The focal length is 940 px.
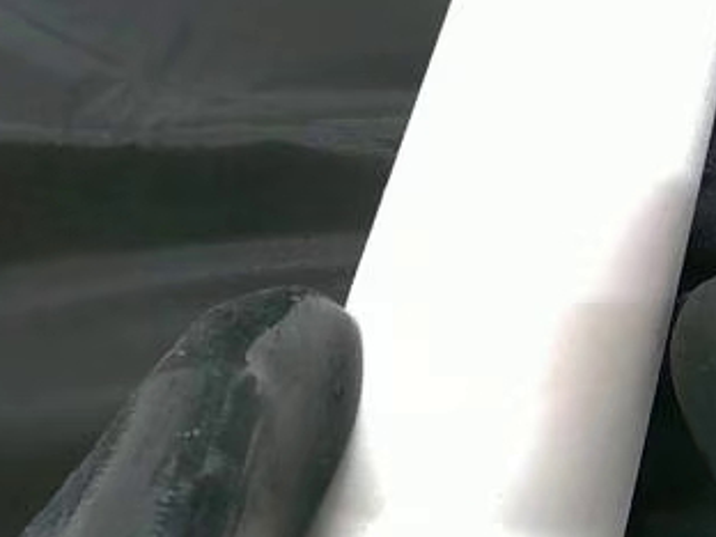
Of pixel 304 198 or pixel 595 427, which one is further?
pixel 304 198

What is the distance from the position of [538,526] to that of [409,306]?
0.028 m

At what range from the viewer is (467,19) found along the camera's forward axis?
0.123 metres

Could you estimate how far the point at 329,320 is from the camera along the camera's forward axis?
99mm

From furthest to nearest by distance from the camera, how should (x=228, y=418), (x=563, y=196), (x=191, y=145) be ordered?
(x=191, y=145), (x=563, y=196), (x=228, y=418)

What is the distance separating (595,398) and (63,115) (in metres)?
0.119

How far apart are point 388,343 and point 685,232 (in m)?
0.037

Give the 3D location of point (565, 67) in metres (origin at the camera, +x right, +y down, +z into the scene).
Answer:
(0.025, -0.024, 0.111)

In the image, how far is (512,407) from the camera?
0.096m

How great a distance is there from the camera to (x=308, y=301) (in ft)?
0.324

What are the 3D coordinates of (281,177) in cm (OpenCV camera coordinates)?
(-1.2, -1.4, 14.5)

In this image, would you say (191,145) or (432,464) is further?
(191,145)

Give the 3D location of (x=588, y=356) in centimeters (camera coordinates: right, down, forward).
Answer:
(2.5, 0.9, 9.8)

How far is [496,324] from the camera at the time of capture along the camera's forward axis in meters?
0.101

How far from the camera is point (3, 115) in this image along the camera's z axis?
18.4 cm

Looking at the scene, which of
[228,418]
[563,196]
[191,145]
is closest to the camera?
[228,418]

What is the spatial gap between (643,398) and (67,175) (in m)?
0.113

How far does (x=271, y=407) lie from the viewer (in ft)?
0.249

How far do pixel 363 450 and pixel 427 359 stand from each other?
1.2cm

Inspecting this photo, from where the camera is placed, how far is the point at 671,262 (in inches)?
4.11

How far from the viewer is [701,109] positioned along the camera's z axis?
0.105 meters

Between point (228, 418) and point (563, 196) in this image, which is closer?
point (228, 418)
